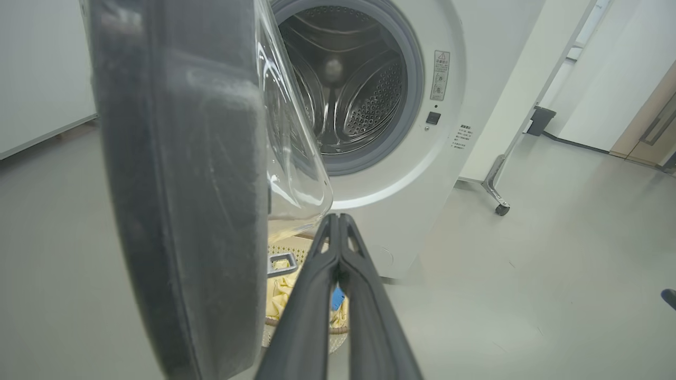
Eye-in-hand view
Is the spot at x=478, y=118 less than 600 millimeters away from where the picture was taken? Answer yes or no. Yes.
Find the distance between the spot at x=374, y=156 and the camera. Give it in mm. Around 532 millimeters.
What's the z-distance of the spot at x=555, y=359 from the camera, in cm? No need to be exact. Around 63 centimeters.
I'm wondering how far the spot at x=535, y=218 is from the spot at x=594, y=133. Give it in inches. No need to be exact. Around 87 inches.
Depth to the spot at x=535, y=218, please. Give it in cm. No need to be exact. Around 124 centimeters.
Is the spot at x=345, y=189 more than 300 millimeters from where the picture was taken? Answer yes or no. Yes.
